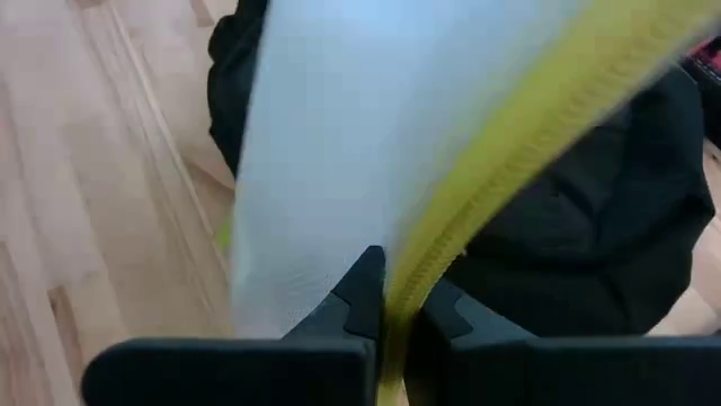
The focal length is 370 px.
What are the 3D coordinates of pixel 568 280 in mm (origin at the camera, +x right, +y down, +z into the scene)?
(160, 58, 280)

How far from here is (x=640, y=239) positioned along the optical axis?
0.279 metres

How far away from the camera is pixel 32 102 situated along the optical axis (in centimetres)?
36.8

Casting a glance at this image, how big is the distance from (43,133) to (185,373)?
0.443 m

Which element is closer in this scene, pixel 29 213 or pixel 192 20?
pixel 29 213

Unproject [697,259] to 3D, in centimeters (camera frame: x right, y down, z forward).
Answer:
(33.3, 5.4, 35.8)

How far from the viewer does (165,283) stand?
0.316 m

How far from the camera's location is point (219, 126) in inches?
12.64

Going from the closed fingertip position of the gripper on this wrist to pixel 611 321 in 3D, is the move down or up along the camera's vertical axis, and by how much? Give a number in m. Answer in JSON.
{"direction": "down", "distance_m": 0.070}

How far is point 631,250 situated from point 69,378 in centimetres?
44.8

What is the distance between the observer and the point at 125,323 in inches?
11.91

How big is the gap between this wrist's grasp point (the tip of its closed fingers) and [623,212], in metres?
0.261

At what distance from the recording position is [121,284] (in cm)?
31.3

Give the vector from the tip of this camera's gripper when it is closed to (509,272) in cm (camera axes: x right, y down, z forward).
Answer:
(10.5, 3.4, 17.3)

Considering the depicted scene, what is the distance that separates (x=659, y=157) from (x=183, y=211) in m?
0.417

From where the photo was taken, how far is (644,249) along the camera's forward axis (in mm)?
282

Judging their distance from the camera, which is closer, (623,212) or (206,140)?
(623,212)

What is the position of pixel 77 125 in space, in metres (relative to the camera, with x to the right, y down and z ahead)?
(-0.282, -0.079, 0.362)

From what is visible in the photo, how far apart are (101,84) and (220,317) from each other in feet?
0.914

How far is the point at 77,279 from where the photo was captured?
1.023ft

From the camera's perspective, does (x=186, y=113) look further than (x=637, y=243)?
Yes

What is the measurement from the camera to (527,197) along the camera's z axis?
11.32 inches

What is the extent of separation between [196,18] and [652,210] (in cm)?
48.8

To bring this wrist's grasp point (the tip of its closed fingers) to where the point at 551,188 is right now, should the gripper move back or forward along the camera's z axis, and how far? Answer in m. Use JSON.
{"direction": "forward", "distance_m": 0.182}

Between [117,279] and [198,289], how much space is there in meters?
0.070
